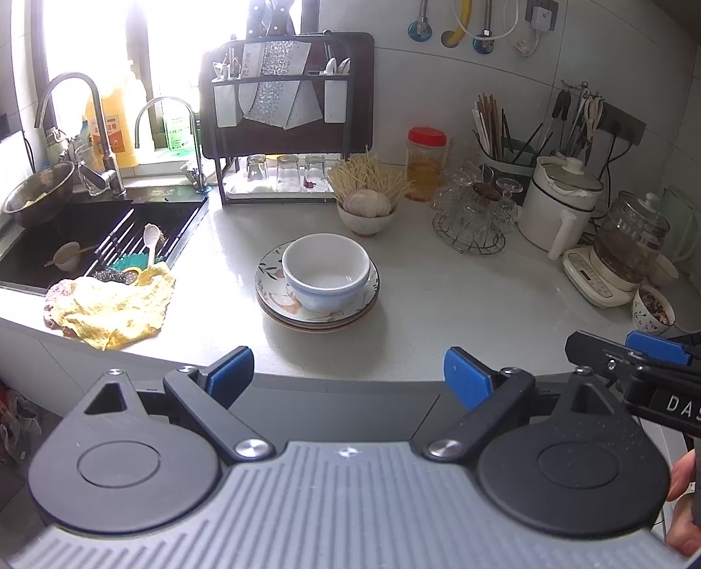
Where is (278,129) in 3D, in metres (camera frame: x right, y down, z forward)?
(-0.157, -0.322, 0.661)

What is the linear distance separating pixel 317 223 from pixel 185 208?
0.353 meters

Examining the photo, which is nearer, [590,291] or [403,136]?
[590,291]

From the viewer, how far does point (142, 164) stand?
815 mm

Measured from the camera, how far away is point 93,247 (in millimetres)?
804

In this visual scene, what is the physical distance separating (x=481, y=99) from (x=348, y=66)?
310 millimetres

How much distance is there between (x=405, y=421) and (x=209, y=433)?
52.6 centimetres

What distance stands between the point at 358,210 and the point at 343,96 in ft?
0.778

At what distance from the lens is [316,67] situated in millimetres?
562

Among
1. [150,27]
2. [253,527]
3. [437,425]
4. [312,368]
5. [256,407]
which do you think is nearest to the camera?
[253,527]

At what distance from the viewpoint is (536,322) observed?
1.655 ft

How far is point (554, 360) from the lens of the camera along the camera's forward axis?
17.51 inches

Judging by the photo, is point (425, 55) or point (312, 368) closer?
point (312, 368)

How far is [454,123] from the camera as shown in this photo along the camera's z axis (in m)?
0.743

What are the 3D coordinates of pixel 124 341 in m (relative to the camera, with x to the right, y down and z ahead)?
(-0.345, 0.101, 0.409)

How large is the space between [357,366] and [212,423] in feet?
1.232

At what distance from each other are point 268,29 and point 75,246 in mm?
897

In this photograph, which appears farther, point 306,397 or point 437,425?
point 437,425

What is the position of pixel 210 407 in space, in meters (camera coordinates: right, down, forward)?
(-0.036, 0.034, 0.074)

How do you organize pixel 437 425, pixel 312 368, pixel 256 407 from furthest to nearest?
1. pixel 437 425
2. pixel 256 407
3. pixel 312 368

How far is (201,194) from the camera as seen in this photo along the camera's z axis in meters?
0.755

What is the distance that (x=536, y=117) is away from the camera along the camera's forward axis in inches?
27.82

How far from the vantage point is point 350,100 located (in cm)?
58.1
